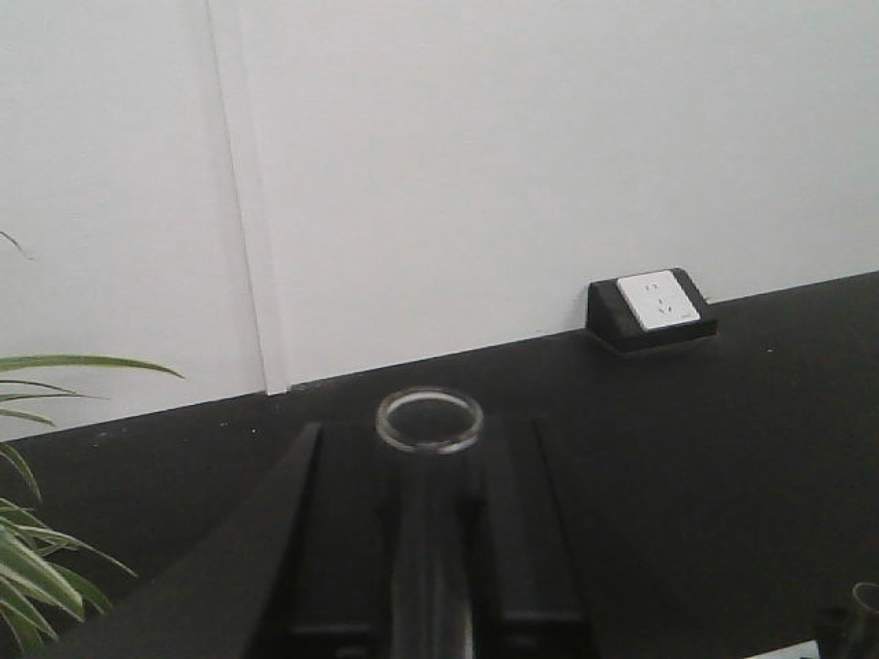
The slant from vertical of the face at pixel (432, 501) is 9 degrees.
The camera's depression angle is 25 degrees.
